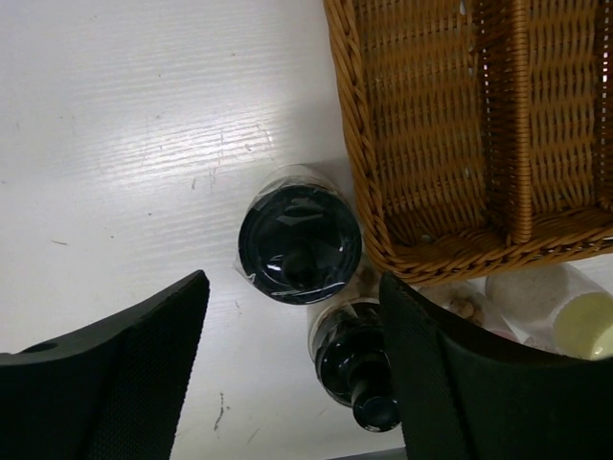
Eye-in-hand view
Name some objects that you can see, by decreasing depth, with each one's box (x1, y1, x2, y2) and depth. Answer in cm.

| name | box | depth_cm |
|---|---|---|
| brown wicker basket | [325, 0, 613, 285] | 27.3 |
| clear plastic container | [486, 264, 613, 359] | 23.1 |
| black bottle | [309, 281, 399, 432] | 19.6 |
| black bottle | [238, 165, 362, 305] | 17.9 |

